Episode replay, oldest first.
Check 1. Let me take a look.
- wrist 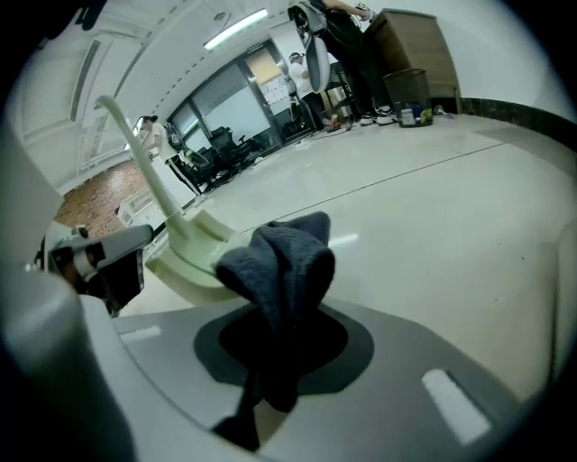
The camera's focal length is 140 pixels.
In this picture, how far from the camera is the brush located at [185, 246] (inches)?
5.3 inches

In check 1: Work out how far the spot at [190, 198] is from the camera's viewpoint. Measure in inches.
147.7 inches

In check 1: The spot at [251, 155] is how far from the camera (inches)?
128.3 inches

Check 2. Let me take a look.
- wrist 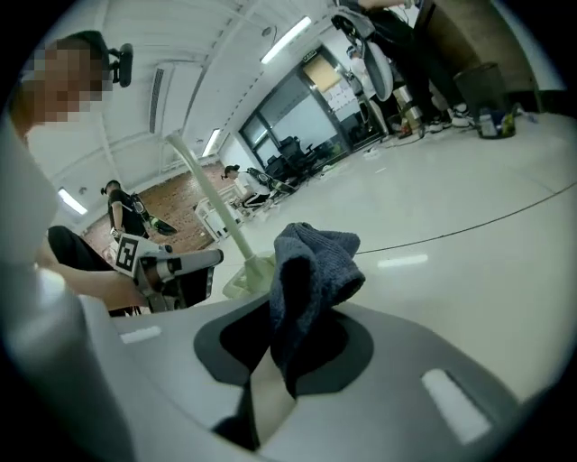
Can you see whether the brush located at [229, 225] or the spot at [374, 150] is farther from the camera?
the spot at [374, 150]

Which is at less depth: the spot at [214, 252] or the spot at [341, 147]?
the spot at [214, 252]

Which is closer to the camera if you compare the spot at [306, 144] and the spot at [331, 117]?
the spot at [331, 117]

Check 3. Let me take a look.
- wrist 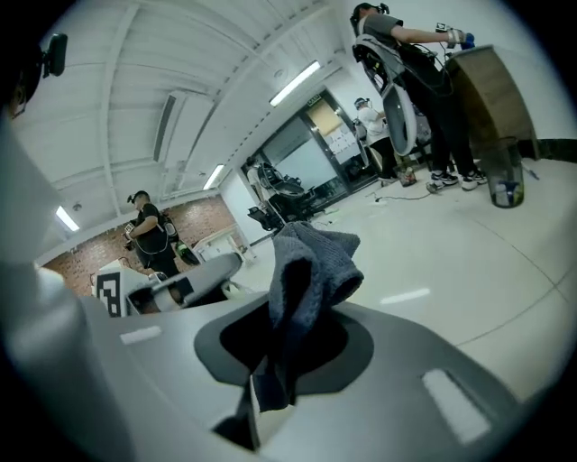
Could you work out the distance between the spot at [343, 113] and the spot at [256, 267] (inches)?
143.7 inches

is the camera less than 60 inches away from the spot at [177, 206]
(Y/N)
N

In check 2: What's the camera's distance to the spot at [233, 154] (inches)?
166.8 inches

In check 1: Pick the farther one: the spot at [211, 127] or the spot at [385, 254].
the spot at [211, 127]

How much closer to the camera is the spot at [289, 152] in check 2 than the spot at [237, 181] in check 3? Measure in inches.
57.8 inches

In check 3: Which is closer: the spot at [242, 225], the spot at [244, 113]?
the spot at [244, 113]

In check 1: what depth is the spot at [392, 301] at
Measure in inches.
3.4 inches

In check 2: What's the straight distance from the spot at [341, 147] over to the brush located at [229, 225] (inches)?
140.0 inches

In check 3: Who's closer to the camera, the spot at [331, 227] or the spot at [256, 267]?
the spot at [331, 227]

